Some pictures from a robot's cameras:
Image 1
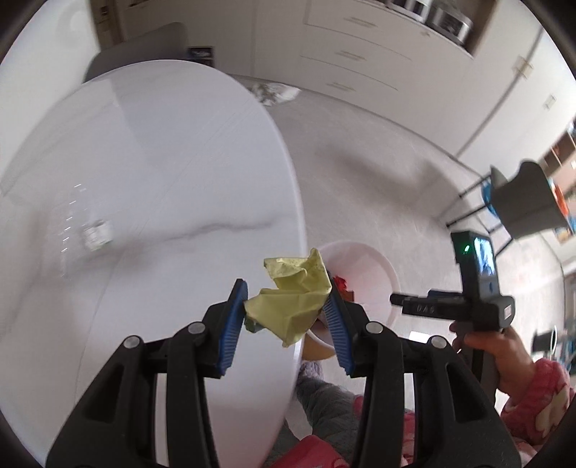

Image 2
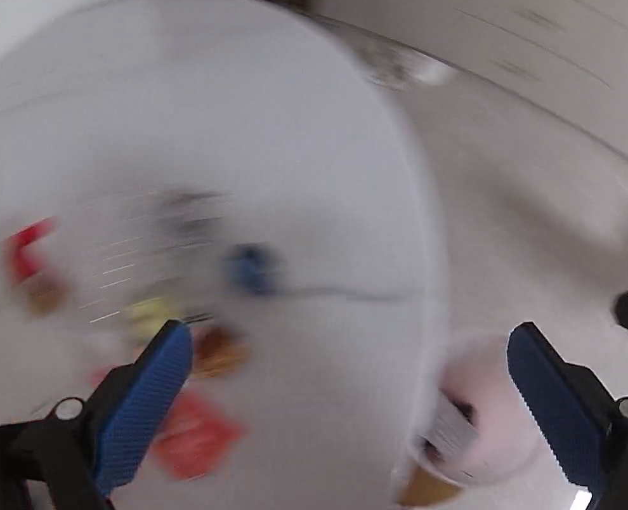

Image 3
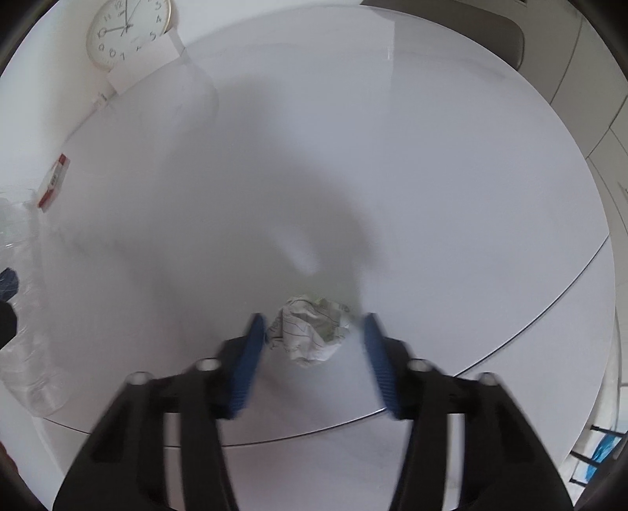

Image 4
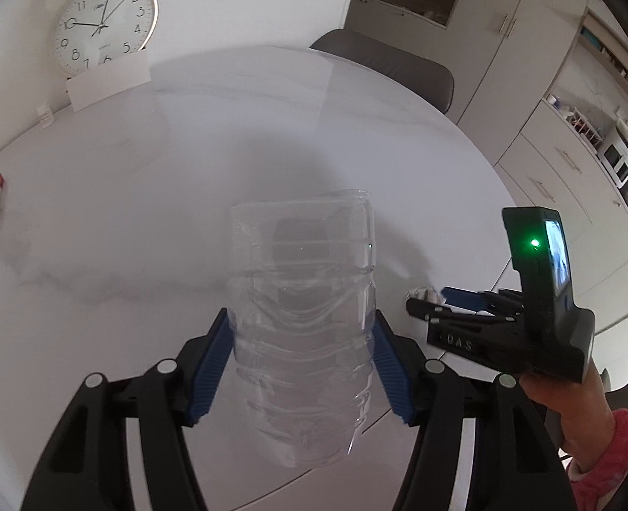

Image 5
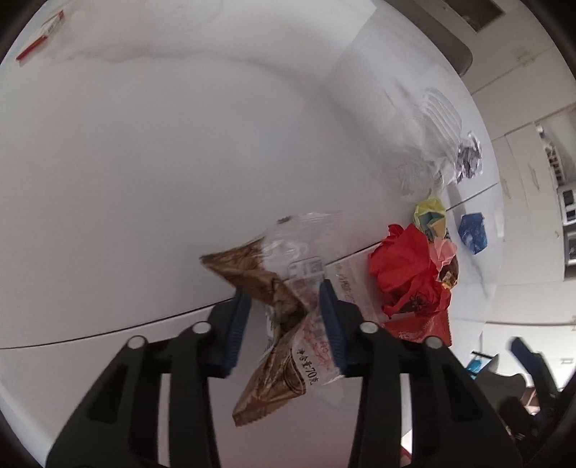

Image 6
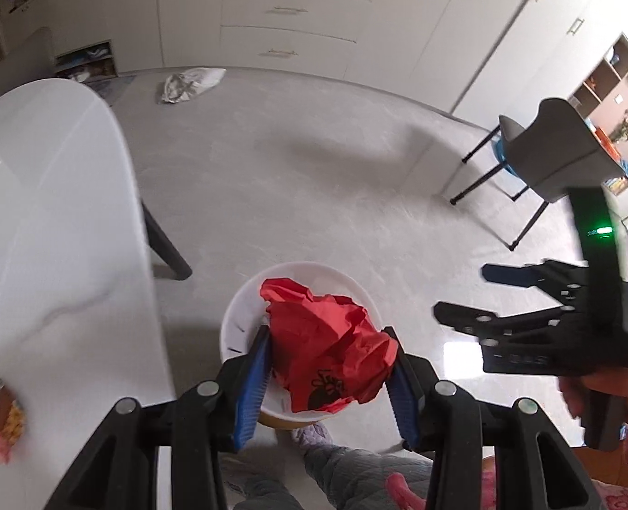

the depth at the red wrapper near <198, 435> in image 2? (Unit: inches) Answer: 10.4
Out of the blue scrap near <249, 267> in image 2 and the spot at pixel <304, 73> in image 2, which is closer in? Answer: blue scrap near <249, 267> in image 2
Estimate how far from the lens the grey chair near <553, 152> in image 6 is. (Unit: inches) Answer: 30.5
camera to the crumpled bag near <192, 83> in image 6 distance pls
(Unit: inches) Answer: 49.2
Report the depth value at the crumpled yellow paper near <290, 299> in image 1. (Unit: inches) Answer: 4.2
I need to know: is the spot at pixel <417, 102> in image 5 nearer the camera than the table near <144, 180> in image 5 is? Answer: No.
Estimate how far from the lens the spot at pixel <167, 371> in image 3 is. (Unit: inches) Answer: 5.2
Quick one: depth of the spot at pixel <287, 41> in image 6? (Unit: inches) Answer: 50.8
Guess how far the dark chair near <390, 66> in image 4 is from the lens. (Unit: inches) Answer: 24.7
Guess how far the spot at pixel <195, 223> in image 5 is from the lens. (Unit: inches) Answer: 4.8
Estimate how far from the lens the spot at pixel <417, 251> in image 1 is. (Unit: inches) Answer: 43.0
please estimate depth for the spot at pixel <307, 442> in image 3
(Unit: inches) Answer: 4.3
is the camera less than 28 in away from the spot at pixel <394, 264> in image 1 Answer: No.
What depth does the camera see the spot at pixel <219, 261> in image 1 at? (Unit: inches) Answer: 9.0
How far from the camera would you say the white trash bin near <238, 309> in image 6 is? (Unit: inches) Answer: 17.1
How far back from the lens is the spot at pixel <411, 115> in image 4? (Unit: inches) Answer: 19.4
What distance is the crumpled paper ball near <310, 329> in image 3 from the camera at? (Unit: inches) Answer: 4.3
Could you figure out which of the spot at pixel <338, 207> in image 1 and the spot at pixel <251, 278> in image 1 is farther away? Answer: spot at pixel <338, 207> in image 1
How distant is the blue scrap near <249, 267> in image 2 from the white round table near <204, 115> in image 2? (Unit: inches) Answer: 9.0
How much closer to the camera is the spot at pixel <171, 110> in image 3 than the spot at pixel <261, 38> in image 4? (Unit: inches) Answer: 12.2
